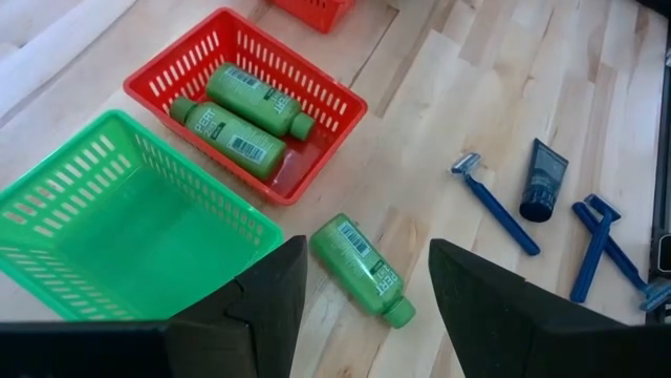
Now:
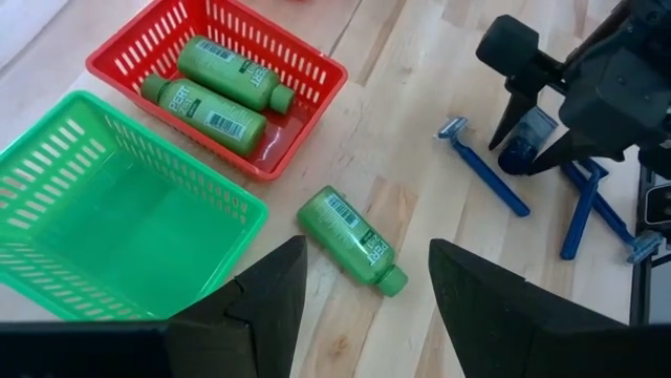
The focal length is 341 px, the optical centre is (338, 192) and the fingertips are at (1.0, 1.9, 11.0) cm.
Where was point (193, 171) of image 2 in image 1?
[213, 192]
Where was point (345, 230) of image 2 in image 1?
[356, 258]
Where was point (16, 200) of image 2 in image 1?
[44, 208]
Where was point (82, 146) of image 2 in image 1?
[110, 161]
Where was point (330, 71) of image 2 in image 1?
[351, 103]
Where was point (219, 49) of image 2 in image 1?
[246, 77]
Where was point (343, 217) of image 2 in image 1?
[355, 246]
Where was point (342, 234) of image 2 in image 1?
[353, 262]
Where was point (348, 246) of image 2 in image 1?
[358, 274]
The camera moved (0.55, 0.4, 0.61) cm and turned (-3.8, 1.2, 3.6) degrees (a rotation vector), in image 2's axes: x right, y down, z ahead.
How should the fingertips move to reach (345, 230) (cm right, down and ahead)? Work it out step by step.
In image 1: (356, 258)
Lens distortion: small
With the camera's turn undone = (356, 258) rotated by (3.8, -1.2, -3.6) degrees = (352, 234)
Disparity in x = 352 - 345 = 7 px, too small to triangulate
Depth ~ 25.7 cm
Right of the camera = (x - centre x) * depth / focal length = (345 - 338) * 25.7 / 341 = 0.5 cm
Down from the camera = (y - centre y) * depth / focal length = (230 - 192) * 25.7 / 341 = 2.9 cm
Offset = (right, down, depth) - fingertips = (0.5, 2.9, 25.7) - (1.0, 1.9, 11.0) = (-0.5, 1.0, 14.7) cm
Would the fingertips close on that exact spot? no
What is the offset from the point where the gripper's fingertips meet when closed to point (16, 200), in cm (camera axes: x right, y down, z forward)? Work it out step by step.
In image 1: (44, 208)
Lens distortion: small
With the camera's turn undone = (44, 208) rotated by (3.8, -1.2, -3.6) degrees = (33, 204)
Disparity in x = 33 - 16 = 17 px
Pixels from centre = 33 - 338 = -305 px
Depth = (focal length * move right - pixels from centre * move ahead) / disparity = (341 * 0.55 - (-305) * 0.61) / 17 = (187.55 - (-186.05)) / 17 = 373.6 / 17 = 22.0 cm
Right of the camera ~ -21.1 cm
Down from the camera ~ 0.5 cm
Offset = (right, down, depth) - fingertips = (-21.1, 0.5, 22.0) - (1.0, 1.9, 11.0) = (-22.1, -1.4, 11.0) cm
Would the fingertips close on that exact spot? no
